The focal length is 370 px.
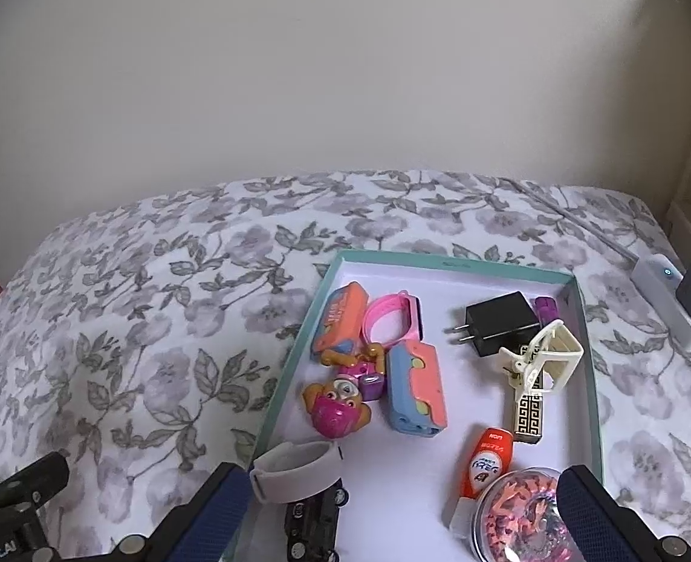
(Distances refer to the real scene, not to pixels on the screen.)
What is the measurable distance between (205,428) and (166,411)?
5.0 cm

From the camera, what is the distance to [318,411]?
234 millimetres

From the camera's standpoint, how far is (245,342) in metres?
0.338

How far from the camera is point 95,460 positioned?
0.264m

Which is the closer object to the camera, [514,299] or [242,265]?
[514,299]

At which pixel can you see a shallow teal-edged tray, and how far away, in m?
[590,403], 0.213 m

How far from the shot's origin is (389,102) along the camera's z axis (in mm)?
504

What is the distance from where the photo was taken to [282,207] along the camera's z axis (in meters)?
0.510

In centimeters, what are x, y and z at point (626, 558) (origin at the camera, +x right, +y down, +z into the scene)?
(5.9, 5.7, 4.5)

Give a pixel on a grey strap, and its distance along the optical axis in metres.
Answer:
(296, 470), 0.188 metres

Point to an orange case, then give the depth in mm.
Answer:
(337,318), 301 mm

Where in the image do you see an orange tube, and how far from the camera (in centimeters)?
(480,463), 19.9 centimeters

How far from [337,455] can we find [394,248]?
0.249 meters

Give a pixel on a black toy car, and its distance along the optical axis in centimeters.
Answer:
(311, 527), 18.2 centimeters

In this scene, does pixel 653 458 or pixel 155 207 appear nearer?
pixel 653 458

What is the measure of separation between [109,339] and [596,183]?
2.367 ft

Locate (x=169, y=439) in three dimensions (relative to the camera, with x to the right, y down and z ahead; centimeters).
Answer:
(-15.6, 12.5, 27.2)

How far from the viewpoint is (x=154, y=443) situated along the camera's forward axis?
0.889 ft

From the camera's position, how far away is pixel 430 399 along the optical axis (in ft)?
0.777

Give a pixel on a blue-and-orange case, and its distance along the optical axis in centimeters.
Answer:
(415, 394), 23.7 centimeters

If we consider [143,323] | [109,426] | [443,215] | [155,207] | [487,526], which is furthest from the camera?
[155,207]

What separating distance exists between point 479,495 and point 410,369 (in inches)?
3.88

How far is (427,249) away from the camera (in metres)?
0.396
